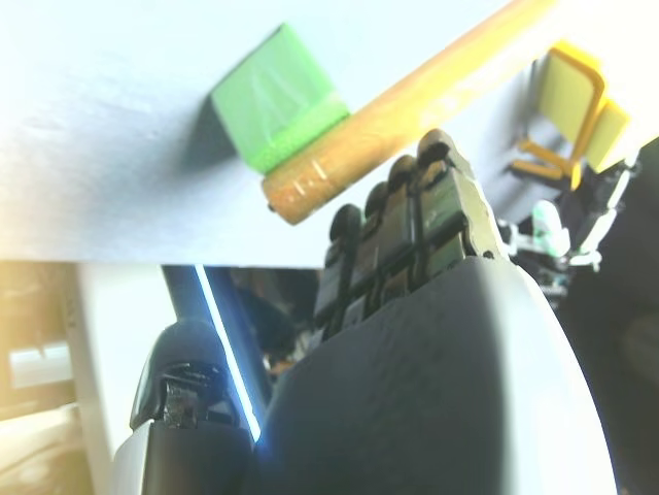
which is nearer, the spot at (271, 65) or the spot at (338, 52)
Reply in plain English.
Of the spot at (271, 65) and the spot at (338, 52), nearest the camera position is the spot at (271, 65).
which is nearer, the spot at (625, 97) or the spot at (508, 33)
Reply in plain English.
Of the spot at (625, 97) and the spot at (508, 33), nearest the camera position is the spot at (508, 33).
which is nearer, the spot at (427, 109) or the spot at (627, 80)
Reply in plain English.
Of the spot at (427, 109) and the spot at (627, 80), nearest the camera position is the spot at (427, 109).
How far away does the spot at (627, 97) sit from the point where this was shot in inches? Reply in plain English.
The spot at (627, 97) is at a depth of 10.8 inches.
Next, the distance between the spot at (627, 80) and the spot at (271, 65). Give it in inches. Reply in plain English.
A straight line from the spot at (627, 80) to the spot at (271, 65) would be 11.7 inches long.
Judging from the image, how far is the spot at (338, 52) from the spot at (627, 97) in inches? Reply in plain English.
A straight line from the spot at (338, 52) to the spot at (627, 97) would be 9.7 inches long.
I'd like to know the distance between the spot at (508, 33) and the spot at (427, 109). Give it in inches. Reply in plain English.
The Euclidean distance from the spot at (508, 33) to the spot at (427, 109) measures 1.6 inches.
